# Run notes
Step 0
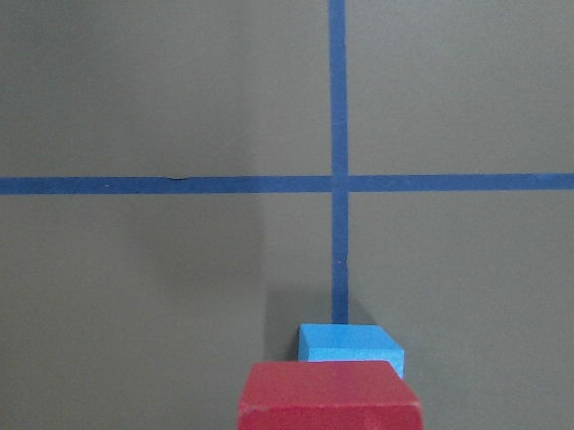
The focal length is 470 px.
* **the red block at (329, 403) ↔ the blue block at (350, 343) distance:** 10.7 cm
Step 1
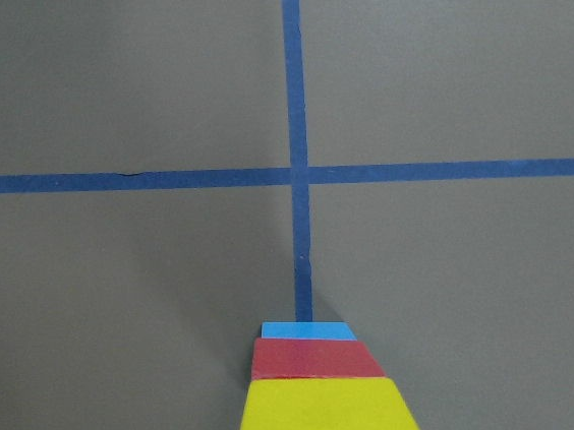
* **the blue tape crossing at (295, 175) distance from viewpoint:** 27.2 cm
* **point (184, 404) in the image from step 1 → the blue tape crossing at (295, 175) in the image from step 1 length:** 14.7 cm
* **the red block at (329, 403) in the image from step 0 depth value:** 14.4 cm
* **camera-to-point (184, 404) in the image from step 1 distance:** 27.5 cm
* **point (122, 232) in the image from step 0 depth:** 28.0 cm
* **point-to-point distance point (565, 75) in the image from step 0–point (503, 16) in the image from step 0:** 5.3 cm
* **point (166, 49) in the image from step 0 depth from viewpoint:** 27.7 cm
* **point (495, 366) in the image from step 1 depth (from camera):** 27.8 cm
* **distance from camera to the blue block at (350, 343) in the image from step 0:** 24.9 cm
